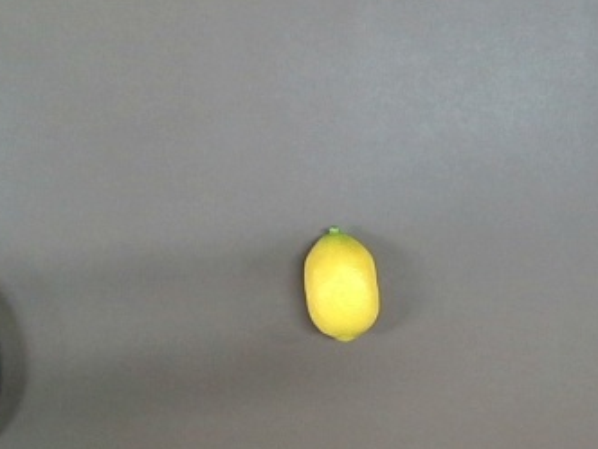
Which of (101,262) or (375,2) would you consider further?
(101,262)

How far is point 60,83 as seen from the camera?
61.0 cm

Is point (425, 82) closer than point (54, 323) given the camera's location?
Yes

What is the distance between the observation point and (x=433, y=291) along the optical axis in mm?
597

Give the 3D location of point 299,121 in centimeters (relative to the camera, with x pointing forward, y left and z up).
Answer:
(59.4, -0.2, 8.6)

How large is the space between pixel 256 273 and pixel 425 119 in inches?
7.68

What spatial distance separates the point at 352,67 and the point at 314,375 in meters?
0.267

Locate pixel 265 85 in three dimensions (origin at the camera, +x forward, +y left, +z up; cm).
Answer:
(59.4, 2.6, 11.6)

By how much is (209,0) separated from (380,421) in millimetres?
388

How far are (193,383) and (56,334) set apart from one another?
0.412 feet

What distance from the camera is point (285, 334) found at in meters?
0.612

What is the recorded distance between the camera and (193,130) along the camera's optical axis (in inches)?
23.74

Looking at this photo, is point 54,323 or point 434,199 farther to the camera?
point 54,323

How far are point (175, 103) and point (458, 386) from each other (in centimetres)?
34.5

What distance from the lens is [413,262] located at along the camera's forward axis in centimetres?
59.6

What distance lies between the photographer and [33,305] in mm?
630

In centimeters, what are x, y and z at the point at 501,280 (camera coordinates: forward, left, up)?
(59.0, -17.6, -4.8)

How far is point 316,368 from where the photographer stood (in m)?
0.613

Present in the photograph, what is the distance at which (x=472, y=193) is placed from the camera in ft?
1.921

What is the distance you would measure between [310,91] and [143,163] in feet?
0.506

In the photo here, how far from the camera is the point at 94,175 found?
2.016 ft
